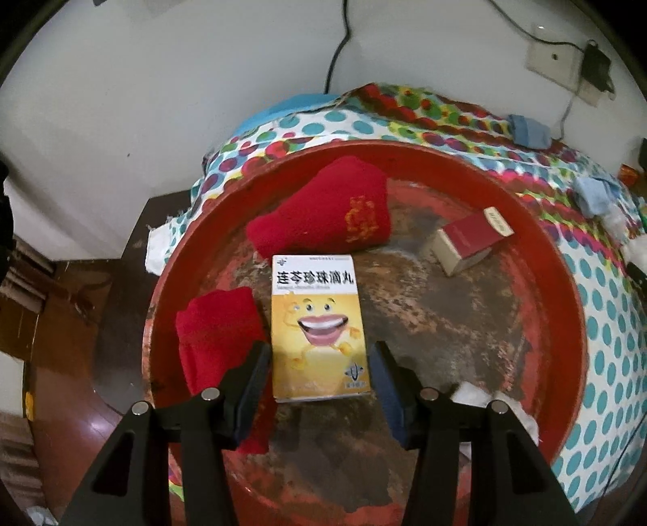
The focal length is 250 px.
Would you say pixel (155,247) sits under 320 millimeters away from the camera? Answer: No
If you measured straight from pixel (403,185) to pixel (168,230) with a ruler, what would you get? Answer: The real-world distance between pixel (403,185) and pixel (168,230) is approximately 447 millimeters.
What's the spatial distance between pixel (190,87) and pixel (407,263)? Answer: Between pixel (190,87) and pixel (407,263), the distance is 402 millimeters.
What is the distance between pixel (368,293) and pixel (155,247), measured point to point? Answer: The 3D distance between pixel (368,293) and pixel (155,247) comes to 448 millimeters.
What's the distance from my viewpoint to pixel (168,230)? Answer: The depth of pixel (168,230) is 435 millimeters.
